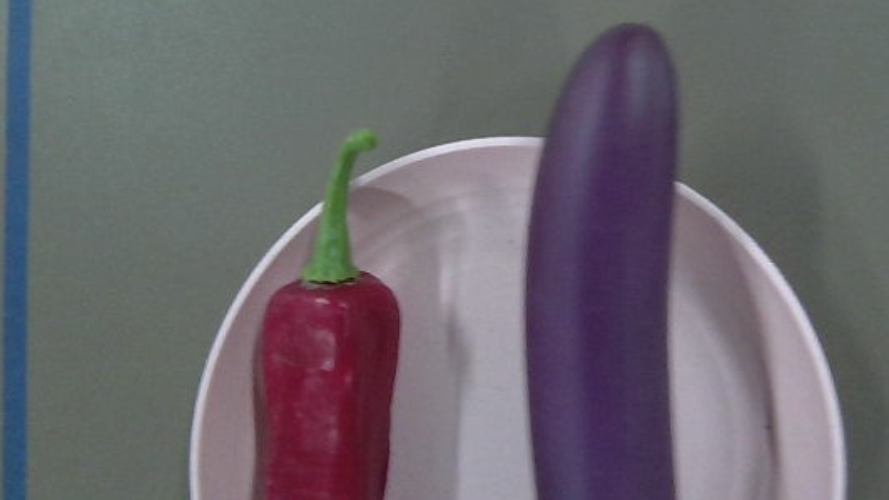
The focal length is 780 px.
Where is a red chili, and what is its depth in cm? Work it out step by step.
Pixel: (331, 323)
Endpoints: (259, 361), (395, 370)
Apparent size = sqrt((395 - 259)^2 + (370 - 361)^2) = 136 px
Actual size: about 4.3 cm
Distance from the camera = focal length * actual size / apparent size = 780 * 4.3 / 136 = 24.7 cm
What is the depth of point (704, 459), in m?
0.25
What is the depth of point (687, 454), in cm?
25.1
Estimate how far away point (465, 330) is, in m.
0.26
